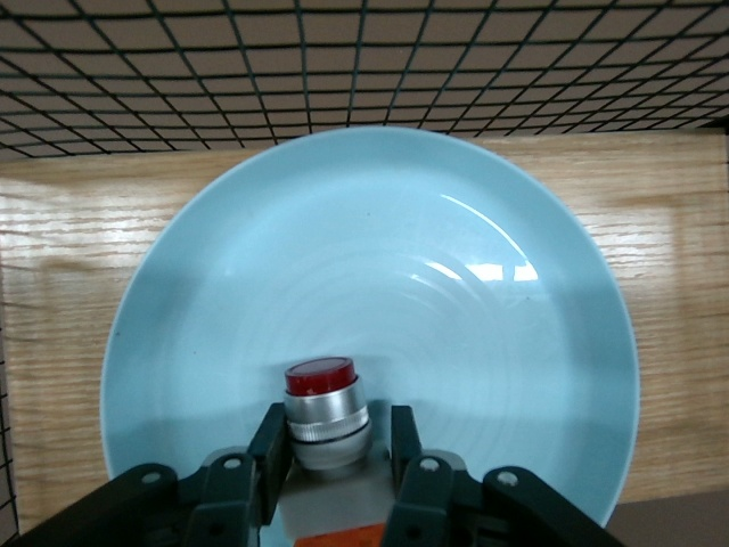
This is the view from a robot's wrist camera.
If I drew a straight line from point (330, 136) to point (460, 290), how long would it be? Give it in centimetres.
About 7.3 cm
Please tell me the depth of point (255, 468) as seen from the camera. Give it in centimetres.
About 11.6 cm
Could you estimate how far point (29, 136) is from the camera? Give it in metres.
About 0.139 m
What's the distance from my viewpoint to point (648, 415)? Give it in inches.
About 7.1 in
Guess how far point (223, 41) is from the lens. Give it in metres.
About 0.096 m
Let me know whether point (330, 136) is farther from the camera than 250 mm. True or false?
False
